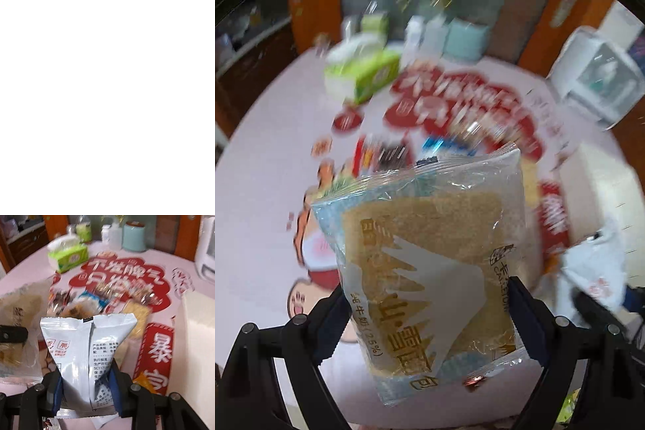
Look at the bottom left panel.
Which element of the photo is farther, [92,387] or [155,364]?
[155,364]

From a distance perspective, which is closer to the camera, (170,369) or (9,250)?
(170,369)

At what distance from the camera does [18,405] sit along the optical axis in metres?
0.056

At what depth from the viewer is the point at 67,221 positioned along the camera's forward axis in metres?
0.597

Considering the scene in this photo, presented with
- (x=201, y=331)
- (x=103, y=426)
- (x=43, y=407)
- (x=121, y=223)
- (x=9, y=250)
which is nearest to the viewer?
(x=43, y=407)

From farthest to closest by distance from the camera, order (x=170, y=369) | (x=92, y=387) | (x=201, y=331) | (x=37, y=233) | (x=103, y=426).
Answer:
(x=37, y=233) > (x=201, y=331) > (x=170, y=369) > (x=103, y=426) > (x=92, y=387)

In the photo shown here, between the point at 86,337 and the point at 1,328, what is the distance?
0.280 ft

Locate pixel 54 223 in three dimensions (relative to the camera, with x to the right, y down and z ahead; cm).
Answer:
(-29.7, -61.5, 62.9)

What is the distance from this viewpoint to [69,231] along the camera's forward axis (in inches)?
22.62

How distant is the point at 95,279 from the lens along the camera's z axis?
42.5 centimetres

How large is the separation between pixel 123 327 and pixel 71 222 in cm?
79.3

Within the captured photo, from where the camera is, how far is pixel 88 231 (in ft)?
1.856

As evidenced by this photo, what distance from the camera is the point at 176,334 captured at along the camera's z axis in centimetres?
27.4

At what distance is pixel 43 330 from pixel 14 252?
1502 millimetres

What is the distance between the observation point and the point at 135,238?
0.508 m

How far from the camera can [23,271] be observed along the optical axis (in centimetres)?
49.5

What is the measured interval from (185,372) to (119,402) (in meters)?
0.145

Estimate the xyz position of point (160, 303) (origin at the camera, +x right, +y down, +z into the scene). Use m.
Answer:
(0.151, -0.054, 0.362)

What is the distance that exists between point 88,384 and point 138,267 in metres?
0.476

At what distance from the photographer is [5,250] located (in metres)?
0.904

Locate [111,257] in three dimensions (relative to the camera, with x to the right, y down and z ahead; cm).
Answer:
(2.4, -26.7, 52.2)

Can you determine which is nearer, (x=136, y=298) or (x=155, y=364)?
(x=155, y=364)

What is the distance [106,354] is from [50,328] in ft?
0.183
